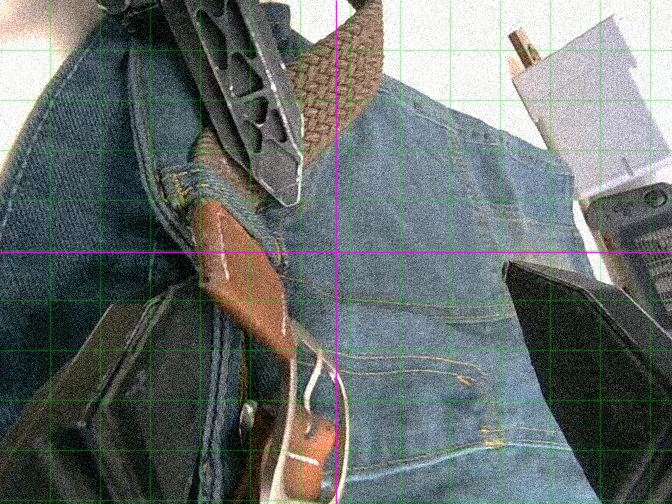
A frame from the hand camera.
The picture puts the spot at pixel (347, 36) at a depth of one hundred forty-five millimetres.
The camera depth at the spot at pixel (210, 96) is one hundred twenty-seven millimetres.
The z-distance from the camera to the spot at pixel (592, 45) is five hundred thirteen millimetres.
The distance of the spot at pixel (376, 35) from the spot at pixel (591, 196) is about five hundred fifty millimetres.
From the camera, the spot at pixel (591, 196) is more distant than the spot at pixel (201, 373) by five hundred two millimetres.
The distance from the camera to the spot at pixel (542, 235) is three hundred ninety-seven millimetres.
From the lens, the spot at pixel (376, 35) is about one hundred fifty-two millimetres away.
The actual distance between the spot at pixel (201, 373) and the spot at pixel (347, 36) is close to one hundred twenty millimetres.
